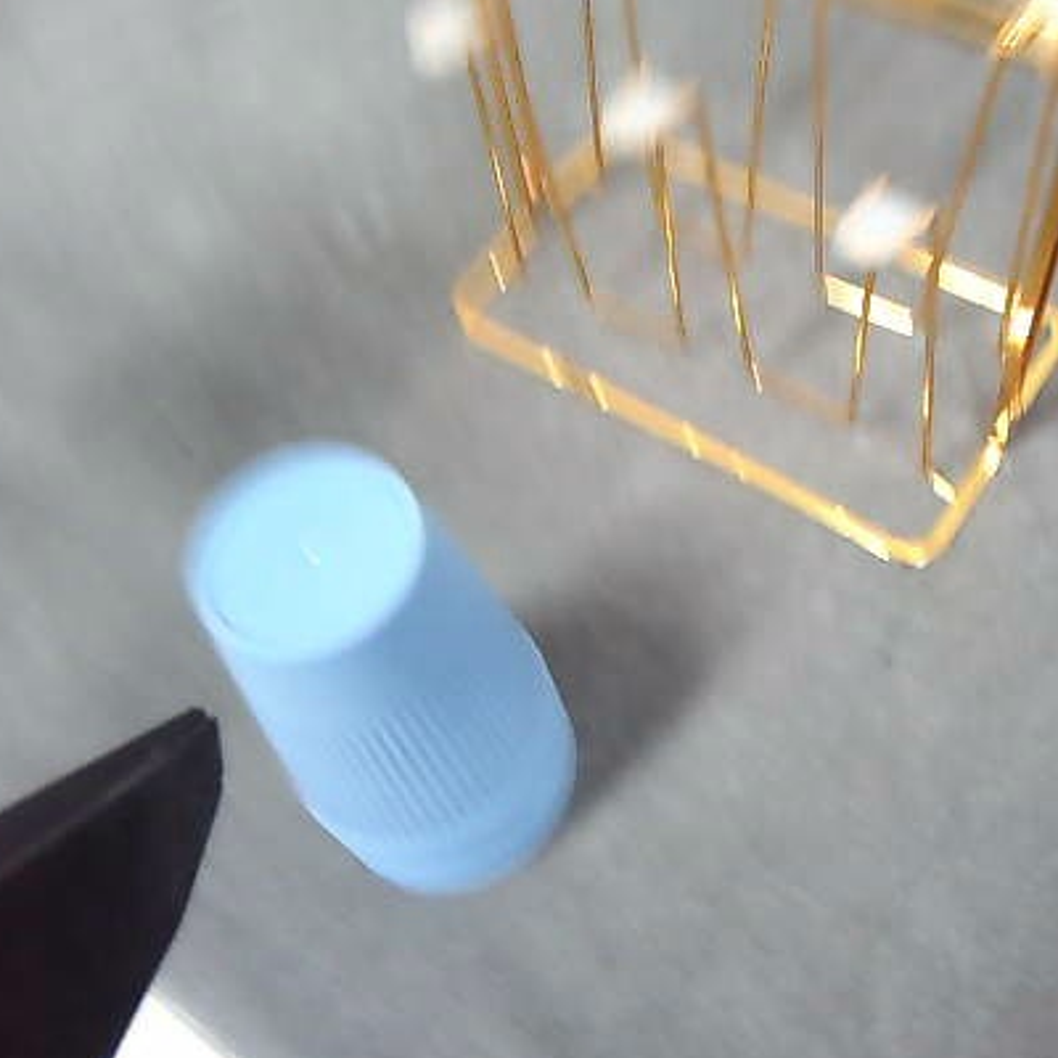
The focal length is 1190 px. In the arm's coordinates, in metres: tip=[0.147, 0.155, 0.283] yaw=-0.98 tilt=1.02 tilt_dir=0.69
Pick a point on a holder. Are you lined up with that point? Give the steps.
Holder: at (786, 199)
Going straight down, the gripper lands: below the image
Error right in the image ≈ 0.016 m
Error up in the image ≈ 0.361 m
Image right, in the arm's axes = (cos(yaw), sin(yaw)) = (cos(-0.98), sin(-0.98)) = (0.557, -0.830)
Image up, in the arm's axes = (-sin(yaw), cos(yaw)) = (0.830, 0.557)
Move = error right × image right + error up × image up = 0.016 × (0.557, -0.830) + 0.361 × (0.830, 0.557) = (0.309, 0.188) m
New position = tip + move = (0.147, 0.155) + (0.309, 0.188) = (0.456, 0.343) m
Distance to move = √(0.309² + 0.188²) = 0.362 m
Lined up (within 0.02 m)? 0.362 ≥ 0.02, so no
